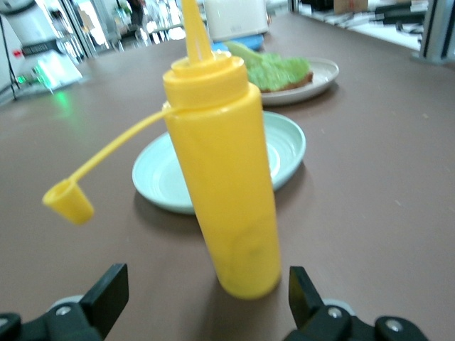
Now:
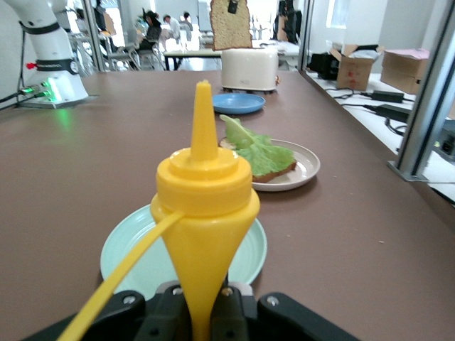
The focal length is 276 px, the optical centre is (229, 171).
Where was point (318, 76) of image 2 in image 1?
[312, 10]
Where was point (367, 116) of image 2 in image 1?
[375, 29]
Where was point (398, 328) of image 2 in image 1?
out of view
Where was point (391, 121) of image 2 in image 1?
[403, 25]
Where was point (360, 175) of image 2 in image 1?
[384, 73]
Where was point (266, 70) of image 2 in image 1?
[255, 10]
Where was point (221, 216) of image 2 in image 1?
moved
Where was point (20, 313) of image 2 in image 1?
[66, 242]
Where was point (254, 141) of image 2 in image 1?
[264, 59]
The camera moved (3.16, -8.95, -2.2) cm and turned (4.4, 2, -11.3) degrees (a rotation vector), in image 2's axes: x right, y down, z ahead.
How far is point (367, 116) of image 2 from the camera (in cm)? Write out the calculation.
In image 1: (375, 29)
Lens distortion: small
Without the rotation = (375, 29) rotated by (-4.4, -2, 11.3) degrees = (380, 85)
Shift in y = 85 - 116 = -31 px
Pixels from centre = 85 - 171 = -86 px
Depth = (focal length · move down - pixels from centre · move ahead) / shift = (276 · (-8.95) - (-86) · (-2.2)) / (-31) = (-2470.2 - 189.2) / (-31) = -2659.4 / (-31) = 85.8 cm
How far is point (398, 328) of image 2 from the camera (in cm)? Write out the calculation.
In image 1: out of view, so can't triangulate
Estimated depth ≈ 26.6 cm
